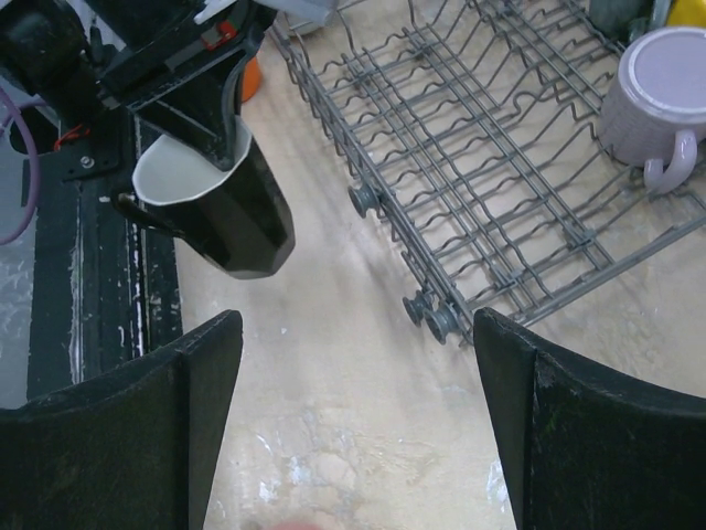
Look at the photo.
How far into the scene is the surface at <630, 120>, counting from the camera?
38.6 centimetres.
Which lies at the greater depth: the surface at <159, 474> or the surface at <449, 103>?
The surface at <449, 103>.
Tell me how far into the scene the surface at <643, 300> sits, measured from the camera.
39.2 centimetres.
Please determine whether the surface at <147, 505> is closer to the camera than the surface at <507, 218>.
Yep.
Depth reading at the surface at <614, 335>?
38.3 centimetres.
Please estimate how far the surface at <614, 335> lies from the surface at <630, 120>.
19.3 centimetres.
